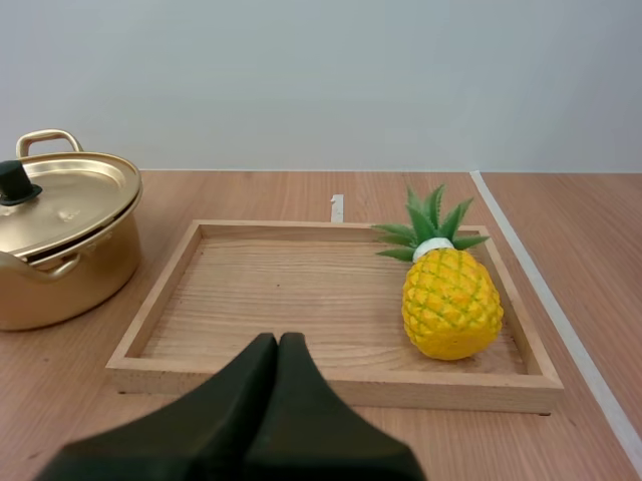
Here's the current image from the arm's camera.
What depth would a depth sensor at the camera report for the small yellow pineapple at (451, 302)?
21.3 cm
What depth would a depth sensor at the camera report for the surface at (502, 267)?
29.2 cm
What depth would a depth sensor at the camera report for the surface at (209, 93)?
43.1 cm
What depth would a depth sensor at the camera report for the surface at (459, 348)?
22.2 cm
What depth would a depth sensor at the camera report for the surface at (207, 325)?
27.2 cm
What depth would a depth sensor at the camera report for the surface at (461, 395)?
21.9 cm
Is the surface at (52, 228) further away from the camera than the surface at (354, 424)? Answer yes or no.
yes
